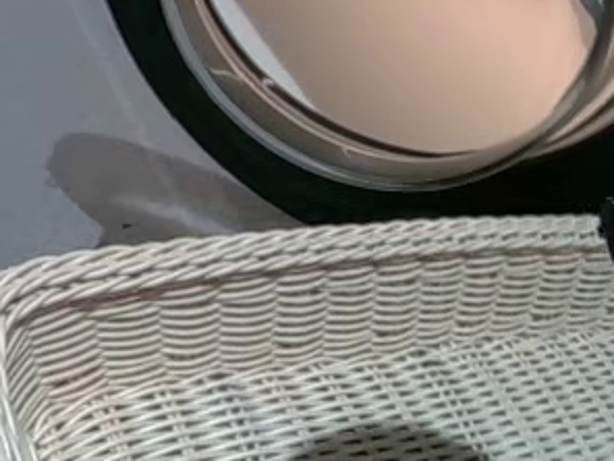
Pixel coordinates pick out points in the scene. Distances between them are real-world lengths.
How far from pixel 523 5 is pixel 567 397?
0.606 feet

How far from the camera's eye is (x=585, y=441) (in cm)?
38.4

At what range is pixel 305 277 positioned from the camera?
1.009ft

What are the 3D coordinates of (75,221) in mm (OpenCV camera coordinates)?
(-235, -8, 806)

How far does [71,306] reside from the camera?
266 millimetres

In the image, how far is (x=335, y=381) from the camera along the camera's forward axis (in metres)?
0.343

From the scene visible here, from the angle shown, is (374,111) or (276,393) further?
(374,111)

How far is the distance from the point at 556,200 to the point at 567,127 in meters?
0.065

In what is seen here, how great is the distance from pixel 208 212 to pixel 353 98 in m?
0.408

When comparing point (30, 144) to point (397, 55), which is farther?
point (30, 144)

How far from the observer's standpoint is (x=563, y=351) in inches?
15.93

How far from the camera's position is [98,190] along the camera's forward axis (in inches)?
33.07

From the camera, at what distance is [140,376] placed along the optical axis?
0.975 ft

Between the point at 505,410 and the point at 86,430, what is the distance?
18.5 cm

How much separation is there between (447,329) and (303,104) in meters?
0.175

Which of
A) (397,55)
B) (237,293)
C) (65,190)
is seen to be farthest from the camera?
(65,190)

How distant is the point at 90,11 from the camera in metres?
1.036

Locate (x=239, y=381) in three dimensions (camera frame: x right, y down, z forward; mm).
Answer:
(-27, 59, 324)

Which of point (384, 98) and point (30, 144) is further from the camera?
point (30, 144)

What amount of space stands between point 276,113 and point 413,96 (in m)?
0.079

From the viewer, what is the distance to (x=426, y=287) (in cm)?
34.4

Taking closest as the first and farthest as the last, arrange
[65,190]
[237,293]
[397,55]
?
[237,293], [397,55], [65,190]

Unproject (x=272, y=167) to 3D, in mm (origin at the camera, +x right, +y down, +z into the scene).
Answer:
(-24, -43, 552)
